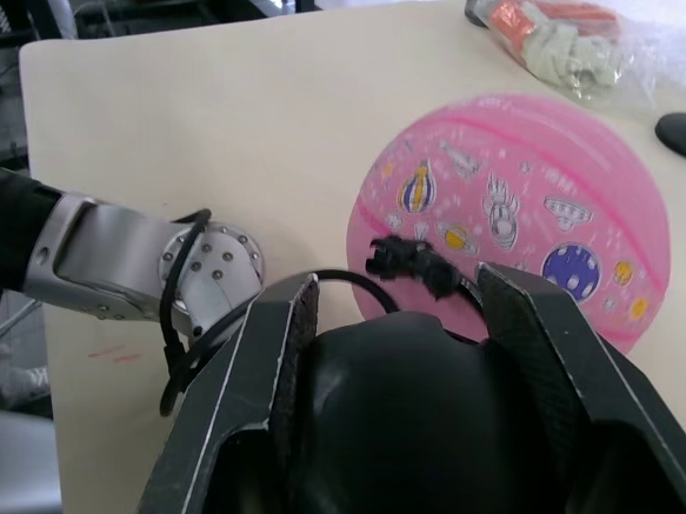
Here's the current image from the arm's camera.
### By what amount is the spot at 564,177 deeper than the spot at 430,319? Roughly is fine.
4 in.

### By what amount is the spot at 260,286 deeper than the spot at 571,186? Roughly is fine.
2 in.

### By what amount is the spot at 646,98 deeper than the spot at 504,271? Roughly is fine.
18 in.

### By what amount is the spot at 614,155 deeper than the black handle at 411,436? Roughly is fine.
6 in.

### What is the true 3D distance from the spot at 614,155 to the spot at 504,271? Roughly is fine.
6 in.

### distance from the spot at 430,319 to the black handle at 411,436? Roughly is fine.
1 in.

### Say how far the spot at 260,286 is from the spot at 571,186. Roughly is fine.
6 in.

